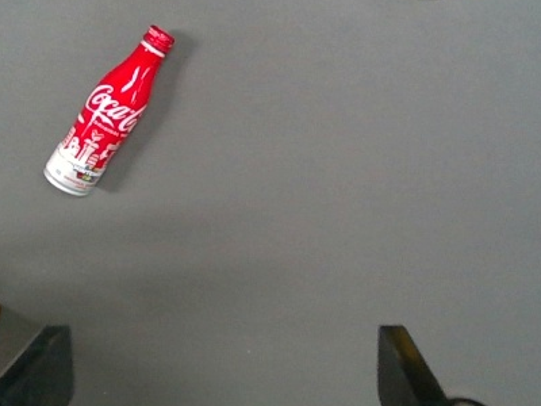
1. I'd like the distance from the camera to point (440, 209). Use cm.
Roughly 58.4 centimetres.
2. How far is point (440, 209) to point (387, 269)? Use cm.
I get 9.0 centimetres.
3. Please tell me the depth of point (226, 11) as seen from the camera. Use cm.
Estimated at 52.1 centimetres.
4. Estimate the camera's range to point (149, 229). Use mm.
Somewhere near 587 millimetres.
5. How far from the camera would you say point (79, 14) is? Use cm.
About 52.0 centimetres.
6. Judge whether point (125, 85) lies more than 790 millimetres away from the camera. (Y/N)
N
